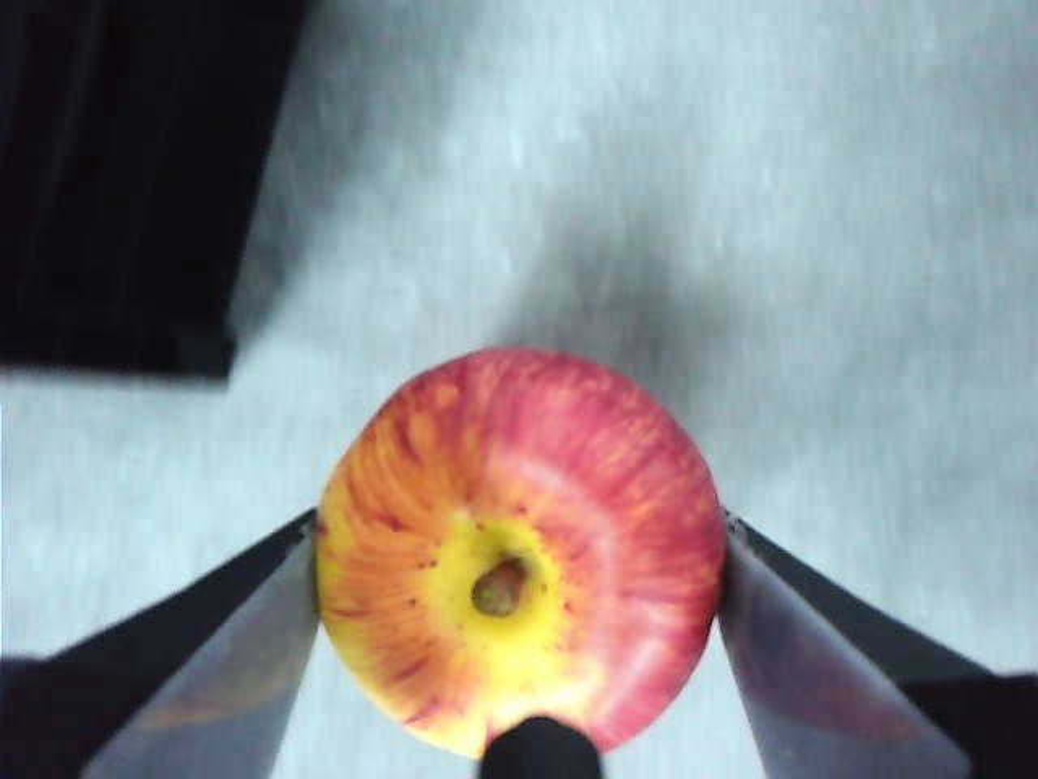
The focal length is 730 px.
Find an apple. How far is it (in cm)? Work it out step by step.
Location: (521, 520)
Edges: (317, 551), (724, 551)
Apparent span = 724 - 317 = 407 px
Actual span ~ 6.2 cm
Distance from the camera = focal length * actual span / apparent span = 730 * 6.2 / 407 = 11.1 cm
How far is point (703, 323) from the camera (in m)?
0.169
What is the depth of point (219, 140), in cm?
16.8
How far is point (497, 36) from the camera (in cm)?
17.9
